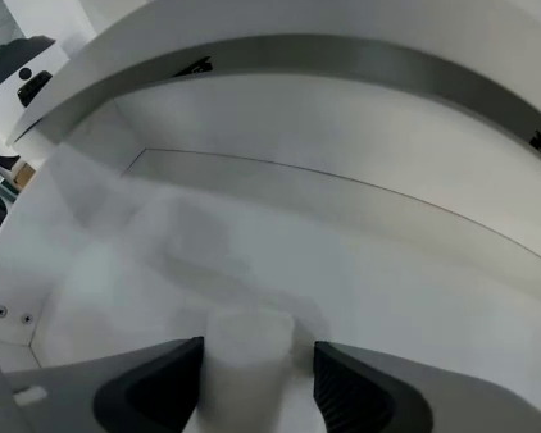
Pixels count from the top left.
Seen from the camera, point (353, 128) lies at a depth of 157 mm.
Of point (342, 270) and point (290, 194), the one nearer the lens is point (342, 270).
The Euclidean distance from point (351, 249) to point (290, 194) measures 75 mm.
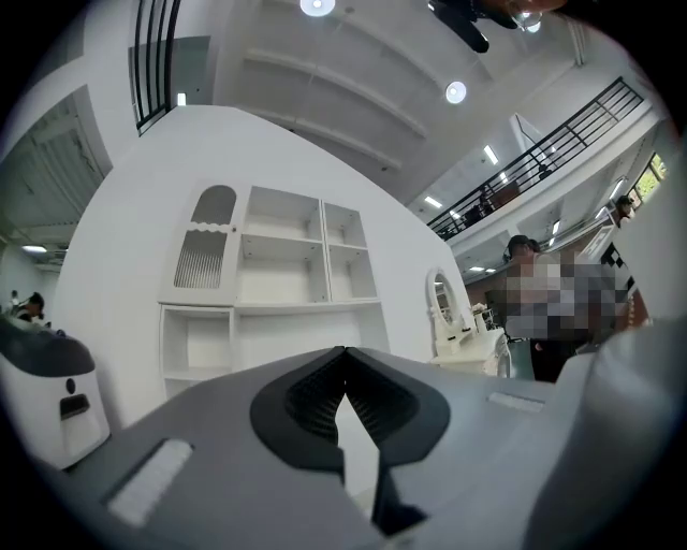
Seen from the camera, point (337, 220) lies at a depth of 1083 mm.
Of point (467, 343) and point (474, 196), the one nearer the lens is point (467, 343).
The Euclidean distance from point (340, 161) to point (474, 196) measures 4248 mm.
